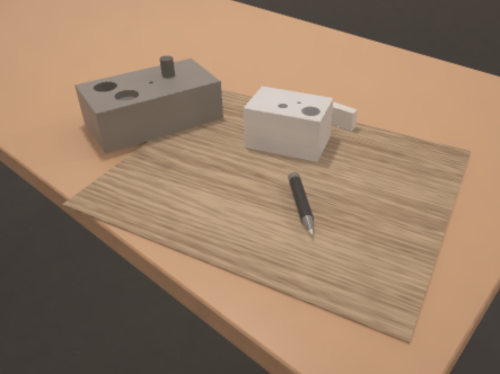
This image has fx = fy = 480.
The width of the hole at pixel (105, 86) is 2.7 cm.
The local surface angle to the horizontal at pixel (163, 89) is 1 degree.
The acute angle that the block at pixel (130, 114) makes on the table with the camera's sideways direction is 31 degrees.
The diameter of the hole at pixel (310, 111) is 2.2 cm.
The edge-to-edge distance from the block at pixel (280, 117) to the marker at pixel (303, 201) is 4.0 cm.
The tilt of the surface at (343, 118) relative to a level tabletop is 90 degrees.
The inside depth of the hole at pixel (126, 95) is 0.9 cm.
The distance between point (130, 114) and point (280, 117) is 17.1 cm.
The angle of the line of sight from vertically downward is 52 degrees.
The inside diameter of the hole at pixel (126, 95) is 2.8 cm.
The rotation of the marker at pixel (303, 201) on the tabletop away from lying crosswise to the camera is 83 degrees.
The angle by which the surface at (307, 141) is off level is 90 degrees.
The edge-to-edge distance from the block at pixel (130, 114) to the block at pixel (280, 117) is 5.2 cm.
